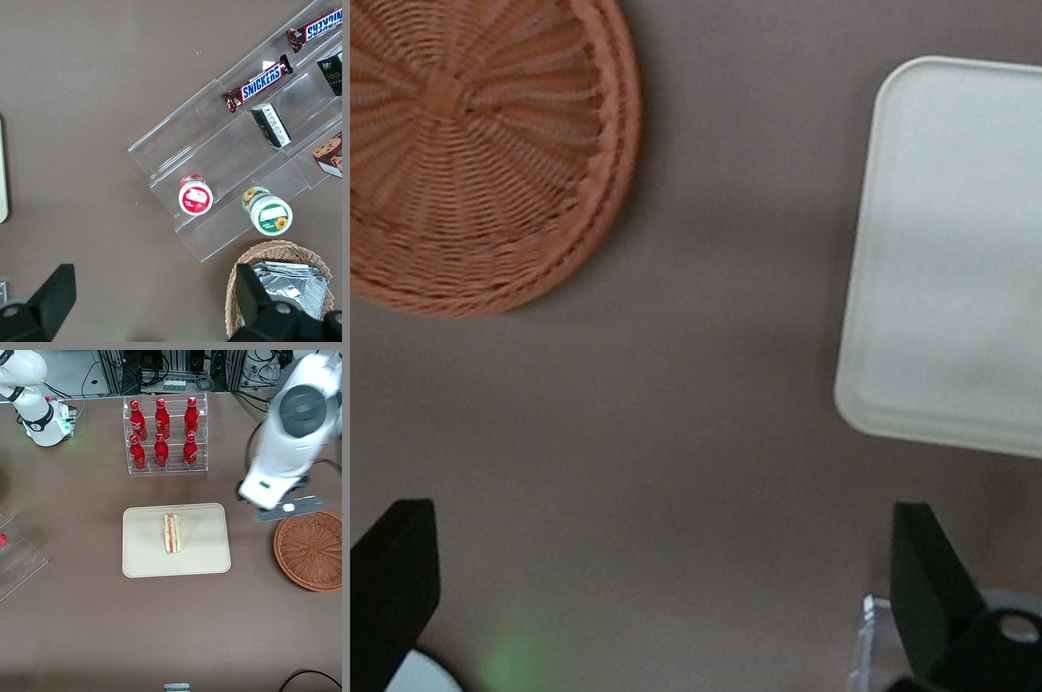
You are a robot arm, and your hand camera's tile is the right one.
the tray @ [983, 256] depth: 522 mm
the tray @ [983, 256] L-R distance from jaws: right: 186 mm
